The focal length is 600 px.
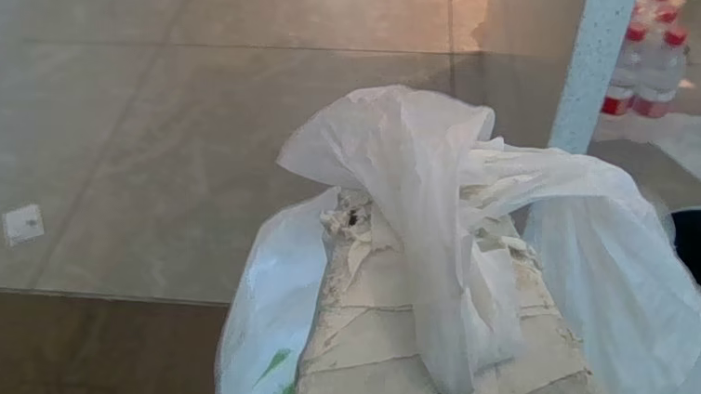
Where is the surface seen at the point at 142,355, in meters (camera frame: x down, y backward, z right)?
(0.215, -0.828, -0.281)

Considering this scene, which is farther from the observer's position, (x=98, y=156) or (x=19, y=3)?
(x=19, y=3)

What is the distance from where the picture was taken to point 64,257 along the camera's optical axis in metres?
0.94

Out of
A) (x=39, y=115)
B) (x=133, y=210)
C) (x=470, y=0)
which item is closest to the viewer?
(x=133, y=210)

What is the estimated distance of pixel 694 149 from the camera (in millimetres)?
1073

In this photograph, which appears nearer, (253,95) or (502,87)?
(502,87)

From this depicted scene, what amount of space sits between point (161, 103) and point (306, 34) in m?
0.35

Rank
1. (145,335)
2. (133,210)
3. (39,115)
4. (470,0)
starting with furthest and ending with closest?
(470,0) → (39,115) → (133,210) → (145,335)

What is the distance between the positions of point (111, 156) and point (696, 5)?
1.37m

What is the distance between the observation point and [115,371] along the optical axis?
81.4 cm

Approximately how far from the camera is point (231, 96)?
3.900ft

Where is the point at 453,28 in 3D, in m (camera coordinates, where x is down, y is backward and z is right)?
(-0.377, -1.324, 0.230)

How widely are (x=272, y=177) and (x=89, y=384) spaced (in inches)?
16.55

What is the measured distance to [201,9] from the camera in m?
1.41

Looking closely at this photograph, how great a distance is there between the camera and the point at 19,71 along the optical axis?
4.156 ft

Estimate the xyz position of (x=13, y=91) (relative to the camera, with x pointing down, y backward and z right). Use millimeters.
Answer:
(-214, -1218, -679)

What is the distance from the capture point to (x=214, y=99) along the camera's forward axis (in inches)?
46.51

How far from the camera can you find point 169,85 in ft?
4.00

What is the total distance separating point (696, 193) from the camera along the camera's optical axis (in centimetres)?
101.1

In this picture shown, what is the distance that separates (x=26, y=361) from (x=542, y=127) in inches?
28.93

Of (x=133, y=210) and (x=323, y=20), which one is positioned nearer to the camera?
(x=133, y=210)

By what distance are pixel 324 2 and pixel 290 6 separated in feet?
0.26

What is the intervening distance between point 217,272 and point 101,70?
0.60 meters
